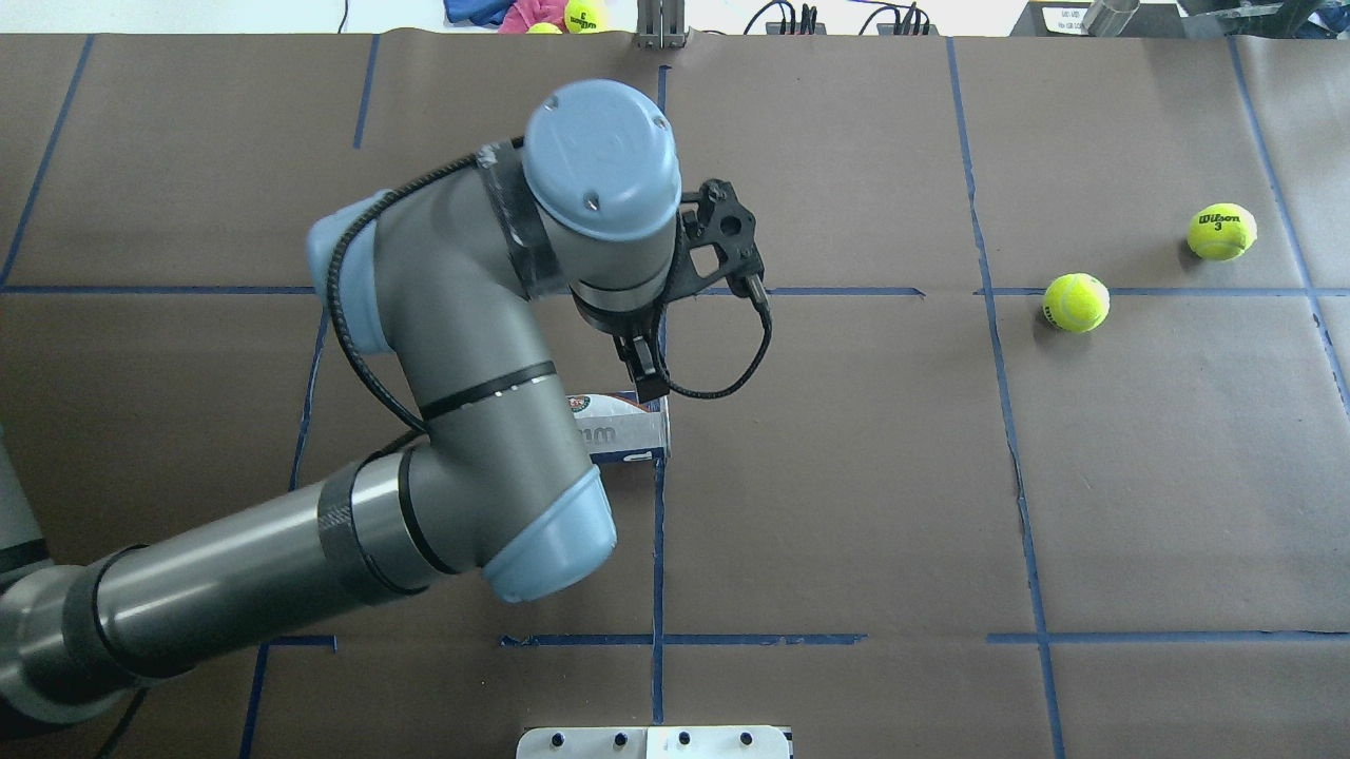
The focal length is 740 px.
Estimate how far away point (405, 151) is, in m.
0.968
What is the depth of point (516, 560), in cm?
37.2
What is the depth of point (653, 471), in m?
0.817
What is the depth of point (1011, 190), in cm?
94.8
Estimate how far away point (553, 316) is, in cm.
88.7
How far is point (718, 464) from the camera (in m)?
0.821
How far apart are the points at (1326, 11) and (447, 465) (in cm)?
150.1
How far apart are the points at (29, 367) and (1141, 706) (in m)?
1.268
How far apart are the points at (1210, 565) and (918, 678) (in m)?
0.346
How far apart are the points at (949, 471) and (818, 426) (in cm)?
15.2
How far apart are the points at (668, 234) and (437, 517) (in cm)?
19.8
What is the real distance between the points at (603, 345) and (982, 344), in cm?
44.9
